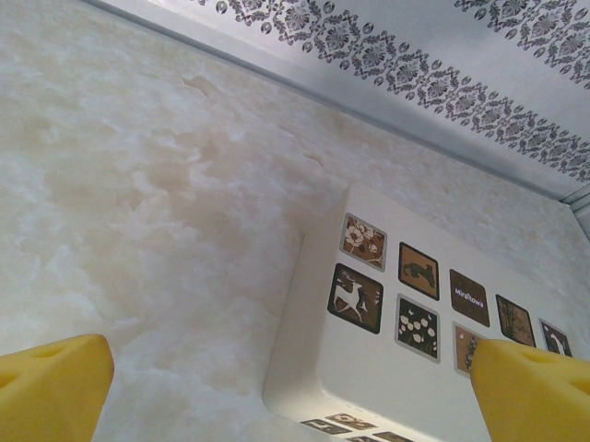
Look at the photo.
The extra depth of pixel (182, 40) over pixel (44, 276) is 21.5cm.
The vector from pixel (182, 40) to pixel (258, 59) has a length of 10.1cm.
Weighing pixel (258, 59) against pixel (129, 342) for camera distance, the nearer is pixel (129, 342).
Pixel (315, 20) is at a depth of 45.8cm.
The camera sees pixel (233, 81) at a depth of 44.4cm.
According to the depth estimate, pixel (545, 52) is 50.4cm from the camera.
